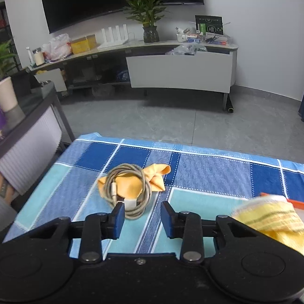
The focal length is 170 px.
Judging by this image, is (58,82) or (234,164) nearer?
(234,164)

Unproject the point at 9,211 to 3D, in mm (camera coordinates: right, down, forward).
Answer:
(-388, 156, 338)

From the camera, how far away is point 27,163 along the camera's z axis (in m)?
0.425

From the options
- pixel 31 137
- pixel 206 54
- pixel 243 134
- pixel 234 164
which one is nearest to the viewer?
pixel 234 164

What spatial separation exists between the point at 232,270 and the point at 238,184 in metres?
0.206

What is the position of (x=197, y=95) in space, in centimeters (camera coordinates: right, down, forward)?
(35.5, -44.1, 128.1)

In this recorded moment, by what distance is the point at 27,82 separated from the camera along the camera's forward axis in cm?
49.3

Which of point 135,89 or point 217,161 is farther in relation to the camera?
point 135,89

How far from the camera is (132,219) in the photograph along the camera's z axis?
0.202 metres

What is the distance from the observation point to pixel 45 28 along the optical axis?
119.9 centimetres

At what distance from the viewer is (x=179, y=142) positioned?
90.9 centimetres

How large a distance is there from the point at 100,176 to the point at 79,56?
1.201 meters

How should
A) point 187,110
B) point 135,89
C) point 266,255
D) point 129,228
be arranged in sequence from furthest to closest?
point 135,89 > point 187,110 > point 129,228 > point 266,255

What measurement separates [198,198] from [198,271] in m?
0.177

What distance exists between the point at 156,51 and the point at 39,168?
0.923 m

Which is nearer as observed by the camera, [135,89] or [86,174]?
[86,174]

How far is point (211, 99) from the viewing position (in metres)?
1.236

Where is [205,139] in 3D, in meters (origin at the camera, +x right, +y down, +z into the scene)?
(0.292, -0.070, 0.911)

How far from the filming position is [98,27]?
115.7 cm

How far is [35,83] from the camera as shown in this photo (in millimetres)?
536

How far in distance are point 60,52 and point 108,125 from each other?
79.1 cm

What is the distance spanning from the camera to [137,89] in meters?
1.449

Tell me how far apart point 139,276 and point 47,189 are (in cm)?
26.4
